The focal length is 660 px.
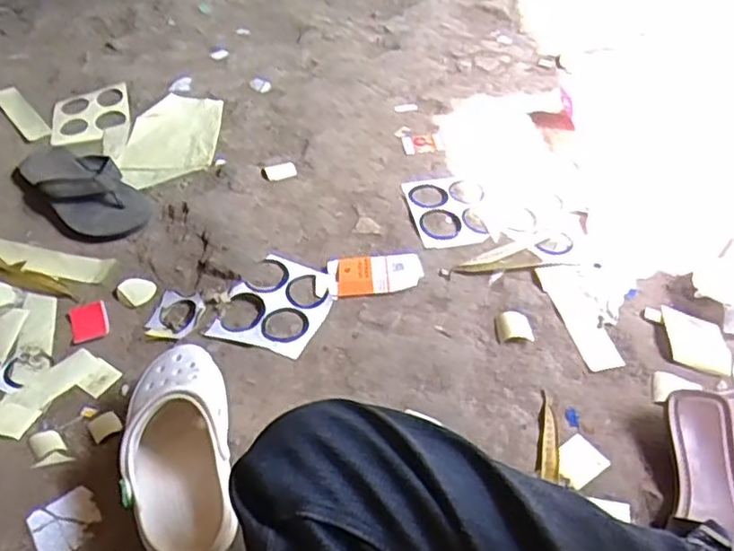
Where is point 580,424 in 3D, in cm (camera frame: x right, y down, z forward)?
(22.4, 15.6, 69.9)

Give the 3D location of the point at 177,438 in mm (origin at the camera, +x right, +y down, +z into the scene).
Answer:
(-189, 162, 663)

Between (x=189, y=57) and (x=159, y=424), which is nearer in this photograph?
(x=159, y=424)

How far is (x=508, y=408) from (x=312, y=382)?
214 millimetres

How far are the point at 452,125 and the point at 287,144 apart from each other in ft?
0.88

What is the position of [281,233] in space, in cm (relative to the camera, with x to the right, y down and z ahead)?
(-11.9, -5.8, 92.4)

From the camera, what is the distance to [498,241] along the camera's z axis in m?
0.90

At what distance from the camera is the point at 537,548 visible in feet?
1.23

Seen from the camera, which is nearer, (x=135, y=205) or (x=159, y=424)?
(x=159, y=424)

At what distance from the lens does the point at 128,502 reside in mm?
589

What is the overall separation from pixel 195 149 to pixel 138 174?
0.319 feet

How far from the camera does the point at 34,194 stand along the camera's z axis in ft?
3.29

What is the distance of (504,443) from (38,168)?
0.81m

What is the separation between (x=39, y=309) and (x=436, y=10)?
38.33 inches

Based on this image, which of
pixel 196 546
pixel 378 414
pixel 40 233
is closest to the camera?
pixel 378 414

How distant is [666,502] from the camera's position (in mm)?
632

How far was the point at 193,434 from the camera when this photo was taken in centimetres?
65.6

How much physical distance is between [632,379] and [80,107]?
3.306ft

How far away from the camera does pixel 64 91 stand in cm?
121.1

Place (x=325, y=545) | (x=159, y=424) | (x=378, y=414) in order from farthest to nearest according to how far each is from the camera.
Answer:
(x=159, y=424) > (x=378, y=414) > (x=325, y=545)

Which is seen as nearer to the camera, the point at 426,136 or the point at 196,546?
the point at 196,546

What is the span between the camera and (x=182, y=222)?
94.1 cm

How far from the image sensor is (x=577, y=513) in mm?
404
